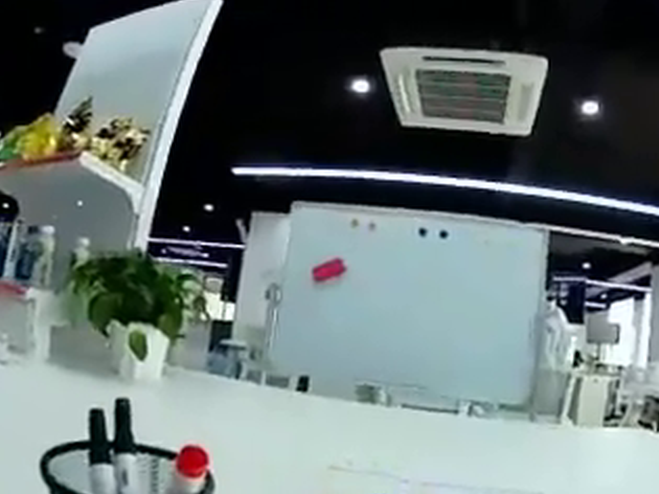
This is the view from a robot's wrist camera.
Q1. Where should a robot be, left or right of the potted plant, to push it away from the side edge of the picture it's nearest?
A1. left

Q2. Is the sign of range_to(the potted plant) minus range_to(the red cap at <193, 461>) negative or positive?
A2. positive

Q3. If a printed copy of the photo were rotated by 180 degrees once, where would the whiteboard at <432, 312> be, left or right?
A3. left

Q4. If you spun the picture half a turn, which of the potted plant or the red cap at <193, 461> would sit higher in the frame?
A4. the red cap

